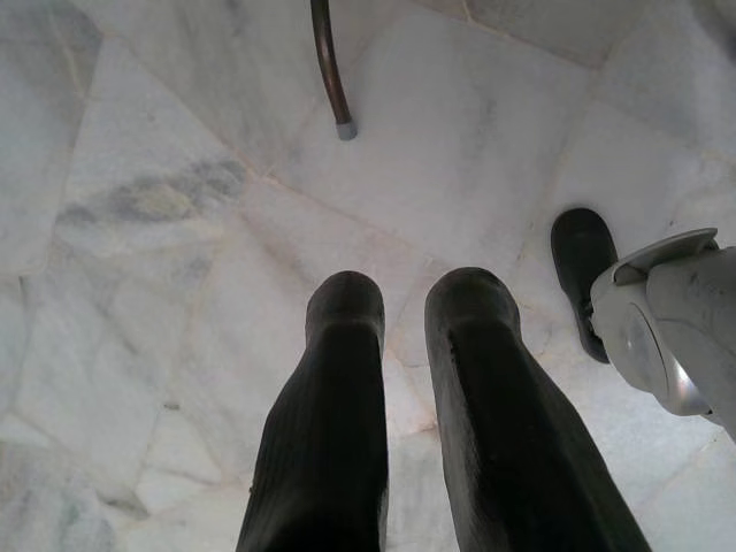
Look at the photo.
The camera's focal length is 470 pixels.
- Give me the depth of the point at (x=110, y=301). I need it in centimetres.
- 77.7 centimetres
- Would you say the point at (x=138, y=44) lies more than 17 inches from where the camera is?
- yes
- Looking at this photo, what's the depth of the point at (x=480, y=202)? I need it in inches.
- 23.5 inches
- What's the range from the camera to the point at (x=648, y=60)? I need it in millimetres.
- 532 millimetres
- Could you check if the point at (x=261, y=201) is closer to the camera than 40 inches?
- yes
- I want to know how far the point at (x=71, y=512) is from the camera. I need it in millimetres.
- 876 millimetres
